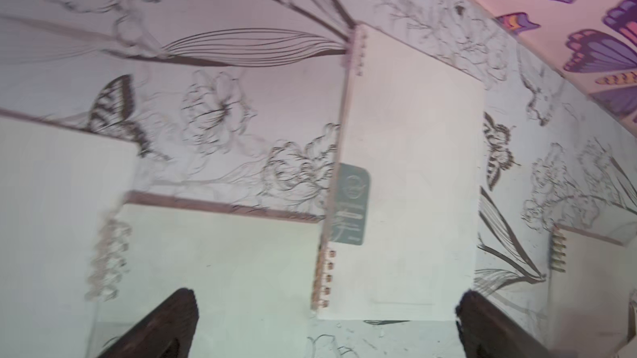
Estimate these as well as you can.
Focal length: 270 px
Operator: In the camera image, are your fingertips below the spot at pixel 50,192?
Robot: Yes.
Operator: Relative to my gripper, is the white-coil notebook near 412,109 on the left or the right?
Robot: Right for the white-coil notebook near 412,109.
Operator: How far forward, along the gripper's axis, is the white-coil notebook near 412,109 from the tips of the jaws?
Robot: I'd say 0.215 metres.
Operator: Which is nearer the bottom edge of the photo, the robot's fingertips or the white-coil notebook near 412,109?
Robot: The robot's fingertips are nearer the bottom of the photo than the white-coil notebook near 412,109.
